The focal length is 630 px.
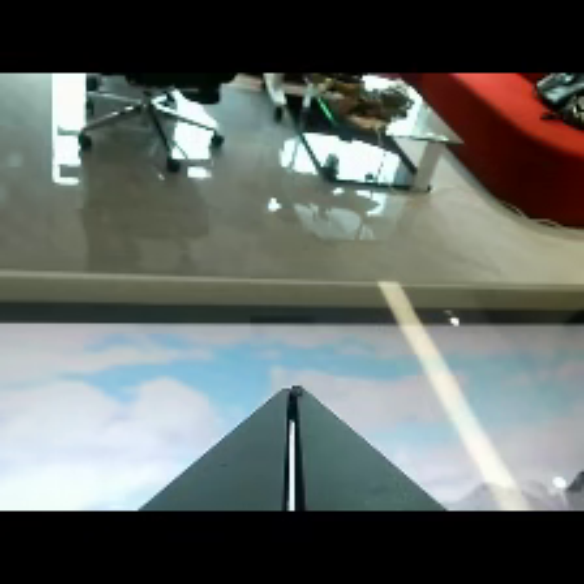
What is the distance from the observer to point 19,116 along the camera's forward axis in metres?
1.413

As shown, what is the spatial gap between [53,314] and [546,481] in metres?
0.721

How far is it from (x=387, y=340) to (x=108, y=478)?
0.500 m

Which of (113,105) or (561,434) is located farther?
(113,105)

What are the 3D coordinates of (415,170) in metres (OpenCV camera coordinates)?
(0.363, -0.334, 1.587)

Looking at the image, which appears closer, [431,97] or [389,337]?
[389,337]

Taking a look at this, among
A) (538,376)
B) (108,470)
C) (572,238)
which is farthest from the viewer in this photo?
(572,238)

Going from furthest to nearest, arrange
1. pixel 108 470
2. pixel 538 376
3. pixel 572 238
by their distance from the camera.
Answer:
pixel 572 238, pixel 538 376, pixel 108 470

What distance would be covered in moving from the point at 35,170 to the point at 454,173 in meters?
1.021

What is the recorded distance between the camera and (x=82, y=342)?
2.877ft

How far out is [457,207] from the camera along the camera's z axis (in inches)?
57.50

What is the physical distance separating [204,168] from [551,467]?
35.95 inches

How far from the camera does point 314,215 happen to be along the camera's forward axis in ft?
4.269

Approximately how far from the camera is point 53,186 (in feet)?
3.928

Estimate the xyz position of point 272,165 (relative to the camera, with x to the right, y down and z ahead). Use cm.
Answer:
(0.0, -31.8, 145.7)

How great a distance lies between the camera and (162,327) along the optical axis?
935 millimetres

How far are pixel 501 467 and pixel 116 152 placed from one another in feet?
3.268

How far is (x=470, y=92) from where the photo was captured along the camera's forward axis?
1737 millimetres

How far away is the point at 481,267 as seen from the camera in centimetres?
125.8

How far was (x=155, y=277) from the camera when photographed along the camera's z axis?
1024 millimetres

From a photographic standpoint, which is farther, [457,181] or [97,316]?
[457,181]

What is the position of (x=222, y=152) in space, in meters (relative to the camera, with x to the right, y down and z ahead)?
(-0.116, -0.350, 1.464)

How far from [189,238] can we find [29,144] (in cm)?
45.1
